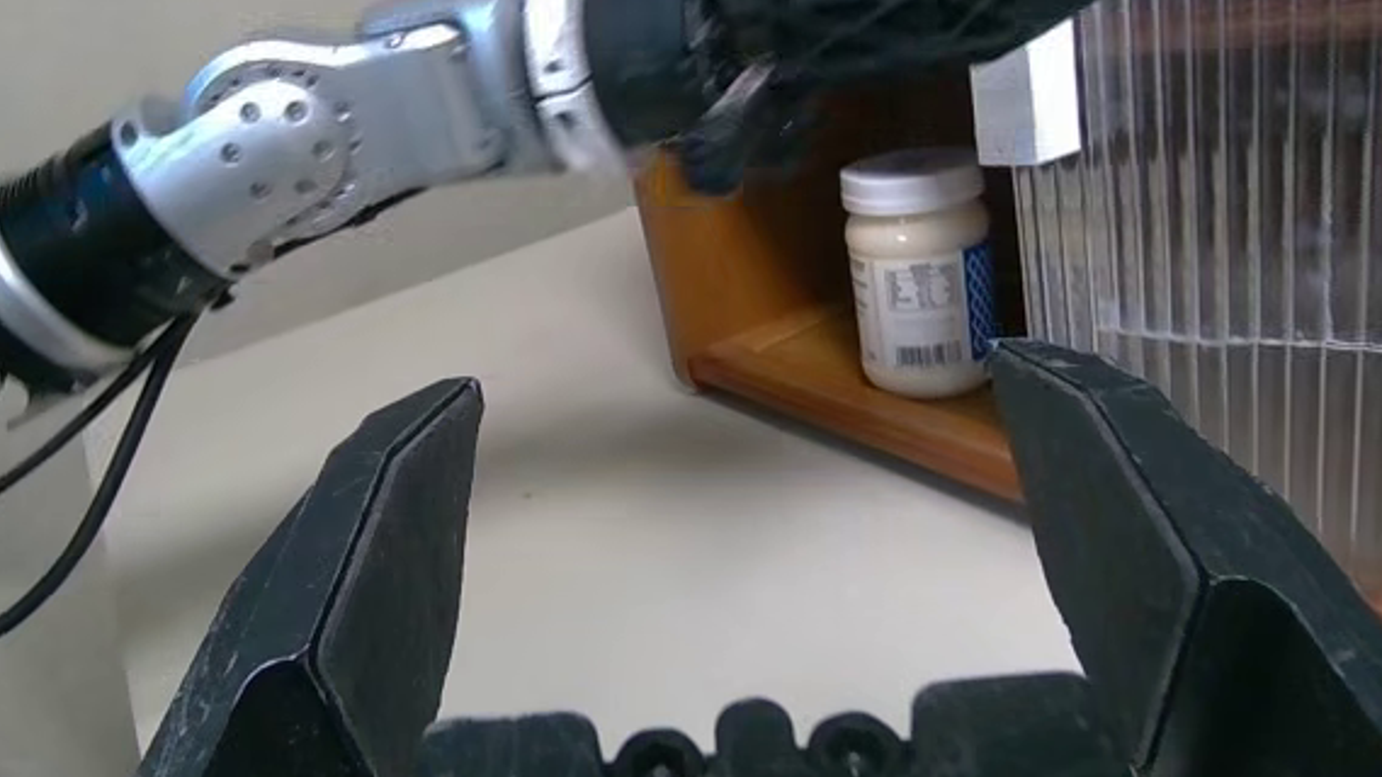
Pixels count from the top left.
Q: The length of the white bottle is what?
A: 0.101 m.
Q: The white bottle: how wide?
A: 0.054 m.
